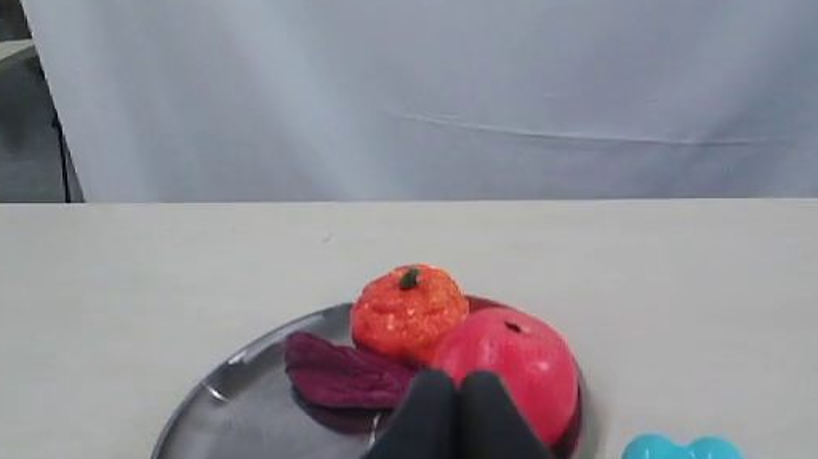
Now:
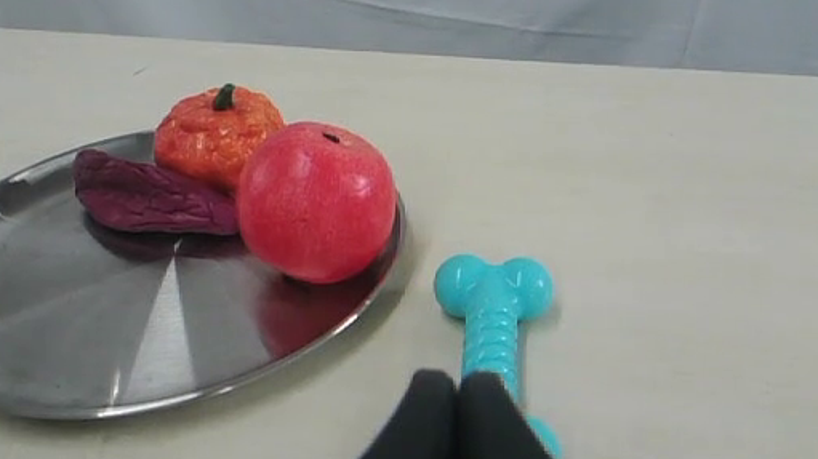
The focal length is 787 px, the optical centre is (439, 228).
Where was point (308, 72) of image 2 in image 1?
[476, 228]
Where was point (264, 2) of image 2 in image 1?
[429, 152]
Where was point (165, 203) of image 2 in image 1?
[363, 381]
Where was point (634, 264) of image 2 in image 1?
out of view
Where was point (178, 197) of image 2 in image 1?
[375, 376]
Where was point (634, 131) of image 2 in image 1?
[813, 277]
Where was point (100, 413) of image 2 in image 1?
out of view
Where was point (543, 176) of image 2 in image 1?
[720, 333]
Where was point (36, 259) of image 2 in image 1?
[256, 438]
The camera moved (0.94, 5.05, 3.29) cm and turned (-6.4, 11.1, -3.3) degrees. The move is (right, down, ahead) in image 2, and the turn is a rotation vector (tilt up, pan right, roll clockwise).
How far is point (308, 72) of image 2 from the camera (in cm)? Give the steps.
In image 1: (476, 228)
Lens distortion: small
Corrected for the turn = (476, 228) rotated by (6.4, -11.1, 3.3) degrees = (325, 137)
Shift in y = 137 - 72 = 65 px
Pixels from centre = 137 - 228 = -91 px
Depth = (focal length * move down - pixels from centre * move ahead) / shift = (787 * 5.05 - (-91) * 3.29) / 65 = (3974.35 - (-299.39)) / 65 = 4273.74 / 65 = 65.7 cm
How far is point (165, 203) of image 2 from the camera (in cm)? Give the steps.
In image 1: (363, 381)
Lens distortion: small
Corrected for the turn = (363, 381) rotated by (6.4, -11.1, 3.3) degrees = (200, 286)
Shift in y = 286 - 203 = 83 px
Pixels from centre = 286 - 228 = 58 px
Depth = (focal length * move down - pixels from centre * move ahead) / shift = (787 * 5.05 - 58 * 3.29) / 83 = (3974.35 - 190.82) / 83 = 3783.53 / 83 = 45.6 cm
